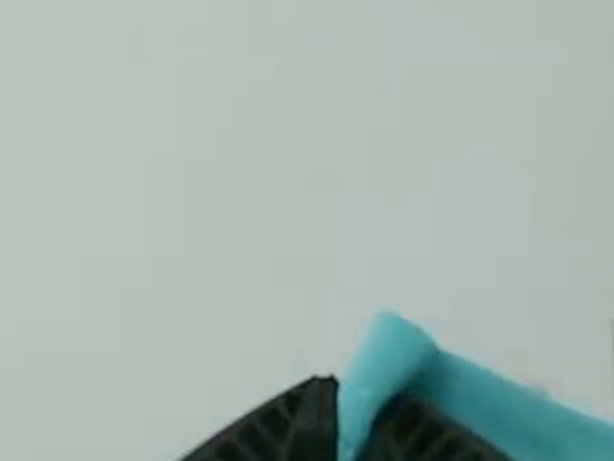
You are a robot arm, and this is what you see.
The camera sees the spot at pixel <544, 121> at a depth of 35.4 centimetres.
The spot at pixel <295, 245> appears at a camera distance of 36.0 centimetres.
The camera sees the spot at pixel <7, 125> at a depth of 38.4 centimetres.
